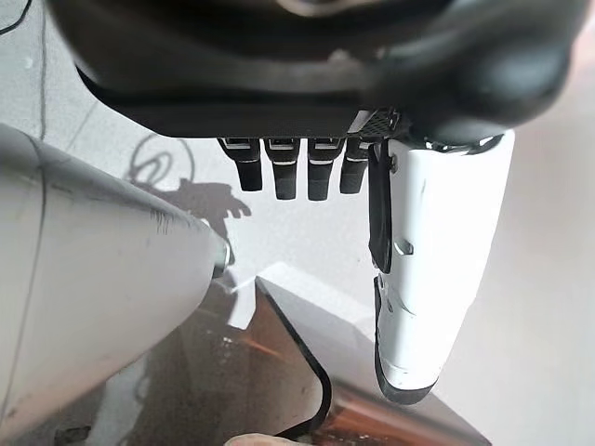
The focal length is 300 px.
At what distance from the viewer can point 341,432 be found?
10.47 inches

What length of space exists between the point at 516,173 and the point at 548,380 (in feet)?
2.509

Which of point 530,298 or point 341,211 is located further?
point 530,298

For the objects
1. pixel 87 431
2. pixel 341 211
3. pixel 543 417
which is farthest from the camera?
pixel 543 417

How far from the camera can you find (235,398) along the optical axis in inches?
22.60

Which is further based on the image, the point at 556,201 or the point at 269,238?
the point at 556,201

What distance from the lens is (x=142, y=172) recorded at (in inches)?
21.89

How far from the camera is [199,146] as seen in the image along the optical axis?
1.975ft

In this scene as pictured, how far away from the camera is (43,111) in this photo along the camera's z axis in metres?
0.507

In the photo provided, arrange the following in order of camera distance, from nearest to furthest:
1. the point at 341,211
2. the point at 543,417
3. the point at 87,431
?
the point at 87,431 → the point at 341,211 → the point at 543,417

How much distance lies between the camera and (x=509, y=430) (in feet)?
3.177

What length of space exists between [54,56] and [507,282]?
1.357 metres

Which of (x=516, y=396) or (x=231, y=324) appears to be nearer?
(x=231, y=324)

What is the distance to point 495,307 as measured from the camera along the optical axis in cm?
101.2

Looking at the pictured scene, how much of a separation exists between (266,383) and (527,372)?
3.204 feet

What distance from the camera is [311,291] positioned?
2.215 feet

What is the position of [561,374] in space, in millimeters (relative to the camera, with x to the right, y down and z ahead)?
(955, 587, 1117)

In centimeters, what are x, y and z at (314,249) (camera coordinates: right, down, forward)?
(2.2, 7.2, 68.9)

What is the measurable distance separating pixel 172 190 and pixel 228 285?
212 mm

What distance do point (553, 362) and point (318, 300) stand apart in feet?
3.431

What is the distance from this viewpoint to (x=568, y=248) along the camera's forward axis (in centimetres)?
123.7

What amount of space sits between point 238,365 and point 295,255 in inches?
9.61

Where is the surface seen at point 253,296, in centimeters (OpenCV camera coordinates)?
(-10.6, 16.1, 61.6)
